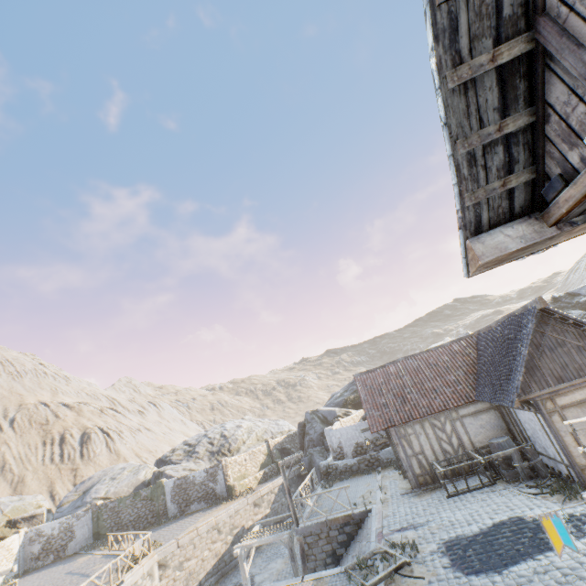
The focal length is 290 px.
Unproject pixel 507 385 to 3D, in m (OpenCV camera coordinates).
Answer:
(8.16, 3.50, 11.13)

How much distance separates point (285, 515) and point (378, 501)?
6.58 meters

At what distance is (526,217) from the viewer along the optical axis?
8.38 feet

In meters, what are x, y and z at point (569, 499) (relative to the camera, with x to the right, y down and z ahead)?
(8.82, 6.57, 9.33)

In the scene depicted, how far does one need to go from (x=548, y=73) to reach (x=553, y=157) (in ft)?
1.86

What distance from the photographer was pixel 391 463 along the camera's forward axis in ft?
63.8

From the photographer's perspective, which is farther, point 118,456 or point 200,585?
point 118,456

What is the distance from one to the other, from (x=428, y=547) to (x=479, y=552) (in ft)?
5.24

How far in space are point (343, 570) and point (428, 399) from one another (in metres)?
8.62

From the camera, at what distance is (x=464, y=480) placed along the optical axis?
480 inches

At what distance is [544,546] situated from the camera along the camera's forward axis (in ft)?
25.5

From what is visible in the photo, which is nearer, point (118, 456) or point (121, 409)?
point (118, 456)

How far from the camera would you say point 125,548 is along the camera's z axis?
20047 mm

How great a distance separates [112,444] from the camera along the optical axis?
5394 cm

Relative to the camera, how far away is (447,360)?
17.0 m

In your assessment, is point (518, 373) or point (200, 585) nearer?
point (518, 373)

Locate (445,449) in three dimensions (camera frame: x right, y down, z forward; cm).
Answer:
(740, 758, 1422)

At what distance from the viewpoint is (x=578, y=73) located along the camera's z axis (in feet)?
5.86

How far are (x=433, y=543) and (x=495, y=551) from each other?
196cm

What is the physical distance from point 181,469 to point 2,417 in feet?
169

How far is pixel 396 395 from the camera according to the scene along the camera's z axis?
16.4 metres

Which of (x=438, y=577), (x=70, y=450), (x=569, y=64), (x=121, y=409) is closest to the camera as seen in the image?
(x=569, y=64)

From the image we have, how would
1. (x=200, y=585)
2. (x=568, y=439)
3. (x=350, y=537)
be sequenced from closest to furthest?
(x=568, y=439) → (x=350, y=537) → (x=200, y=585)
